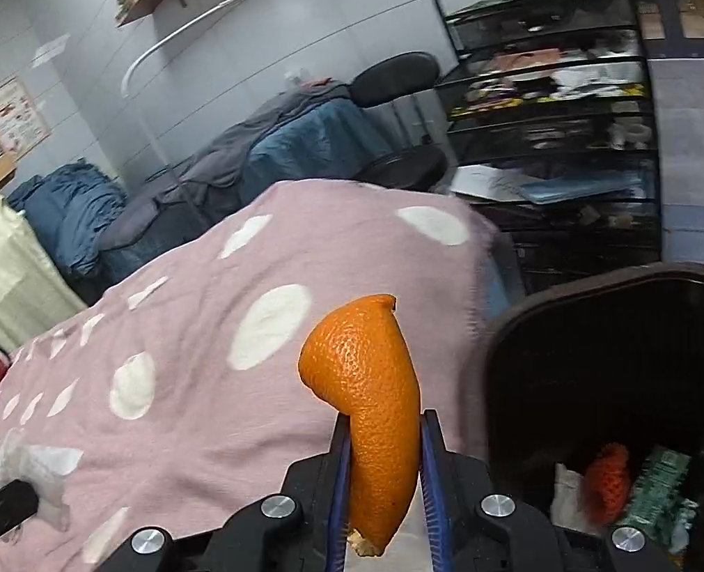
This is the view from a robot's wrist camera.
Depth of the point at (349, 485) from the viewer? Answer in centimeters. ~9.7 centimeters
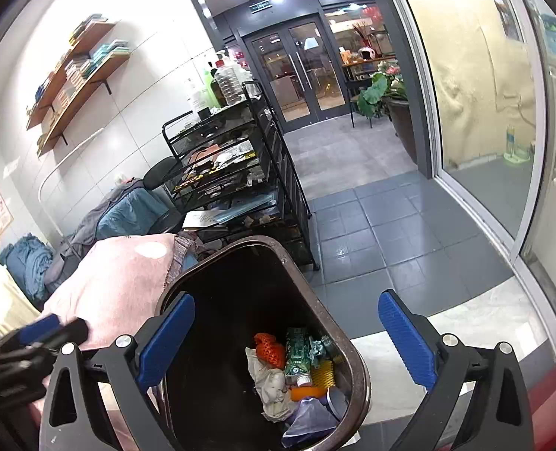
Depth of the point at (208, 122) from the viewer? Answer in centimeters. ~70.5 centimeters
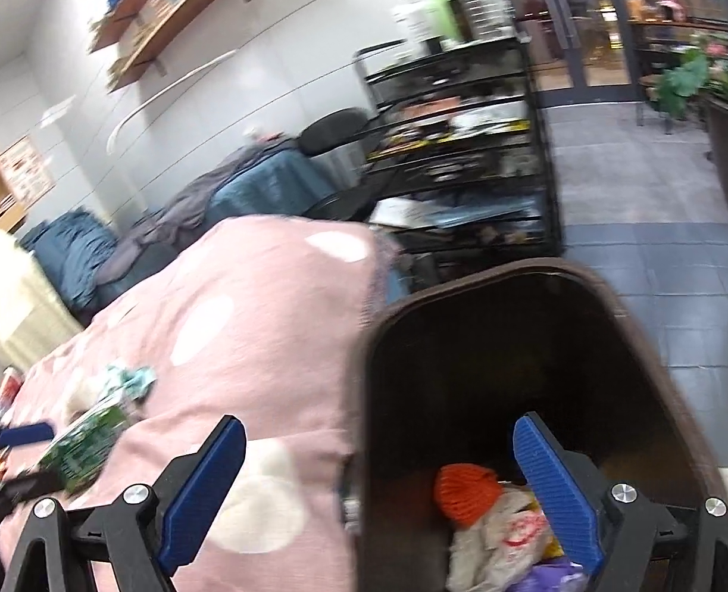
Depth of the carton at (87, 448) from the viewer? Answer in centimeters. ~22.7 centimeters
